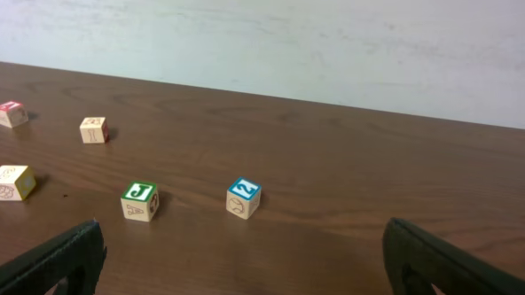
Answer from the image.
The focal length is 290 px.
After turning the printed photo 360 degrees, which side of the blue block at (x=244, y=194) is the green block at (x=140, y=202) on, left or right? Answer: Left.
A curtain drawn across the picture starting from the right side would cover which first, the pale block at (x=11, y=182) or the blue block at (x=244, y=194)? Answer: The blue block.
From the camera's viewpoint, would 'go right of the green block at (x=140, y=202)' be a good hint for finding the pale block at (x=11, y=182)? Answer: No.
